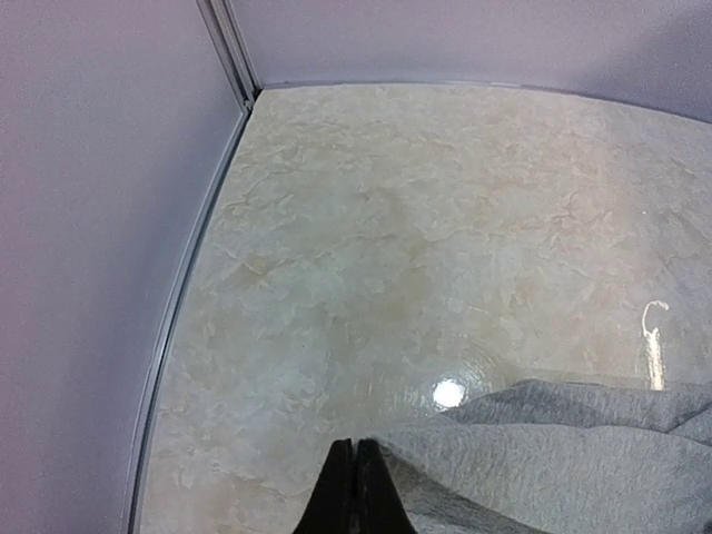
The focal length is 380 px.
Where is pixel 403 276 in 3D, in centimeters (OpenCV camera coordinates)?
(4.5, 1.4, 33.9)

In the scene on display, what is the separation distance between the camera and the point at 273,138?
44.8 centimetres

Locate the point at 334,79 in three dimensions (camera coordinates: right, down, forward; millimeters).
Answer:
(-27, -262, 504)

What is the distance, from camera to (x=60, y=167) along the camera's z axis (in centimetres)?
23.4

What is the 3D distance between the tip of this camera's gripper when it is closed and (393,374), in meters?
0.212

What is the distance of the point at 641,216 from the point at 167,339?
0.528m

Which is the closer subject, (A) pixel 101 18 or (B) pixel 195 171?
(A) pixel 101 18

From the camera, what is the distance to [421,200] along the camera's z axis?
0.376 metres

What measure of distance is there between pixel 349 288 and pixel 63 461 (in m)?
0.302

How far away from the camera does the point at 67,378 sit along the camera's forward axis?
0.244 meters

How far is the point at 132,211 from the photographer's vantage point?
0.334m

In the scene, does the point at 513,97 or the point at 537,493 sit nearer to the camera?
the point at 537,493

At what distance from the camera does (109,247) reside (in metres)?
0.302

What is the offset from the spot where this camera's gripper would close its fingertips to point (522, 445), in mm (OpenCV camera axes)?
(124, 83, 146)

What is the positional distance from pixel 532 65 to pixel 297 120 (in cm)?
32.9

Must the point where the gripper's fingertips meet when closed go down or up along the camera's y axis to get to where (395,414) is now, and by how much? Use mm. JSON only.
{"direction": "down", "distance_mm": 68}

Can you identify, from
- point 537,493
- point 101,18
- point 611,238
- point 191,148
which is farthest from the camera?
point 191,148

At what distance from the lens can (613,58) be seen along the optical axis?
0.383m

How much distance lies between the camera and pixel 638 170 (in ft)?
1.194

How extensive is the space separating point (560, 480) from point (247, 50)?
611 mm

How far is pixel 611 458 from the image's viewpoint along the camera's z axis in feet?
0.711

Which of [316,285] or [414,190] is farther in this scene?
[414,190]

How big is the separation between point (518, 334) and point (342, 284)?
163mm

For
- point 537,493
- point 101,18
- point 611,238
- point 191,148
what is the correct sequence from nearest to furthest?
point 537,493, point 101,18, point 611,238, point 191,148

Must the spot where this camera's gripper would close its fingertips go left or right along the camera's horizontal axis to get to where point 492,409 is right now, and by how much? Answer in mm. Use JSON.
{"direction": "right", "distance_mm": 108}

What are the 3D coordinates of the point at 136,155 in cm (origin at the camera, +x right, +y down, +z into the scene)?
(-21.8, -10.7, 32.9)
